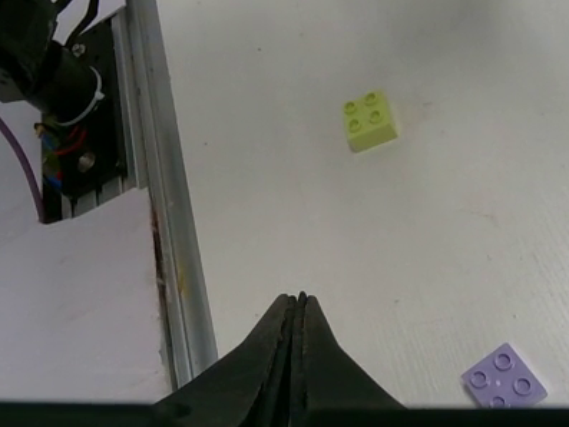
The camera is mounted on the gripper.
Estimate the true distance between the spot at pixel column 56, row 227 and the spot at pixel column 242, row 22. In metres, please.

Approximately 0.255m

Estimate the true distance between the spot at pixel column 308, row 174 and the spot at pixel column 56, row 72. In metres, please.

Approximately 0.254m

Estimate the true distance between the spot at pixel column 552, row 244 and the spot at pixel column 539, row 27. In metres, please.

Approximately 0.159m

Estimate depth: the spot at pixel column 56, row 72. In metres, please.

Approximately 0.513m

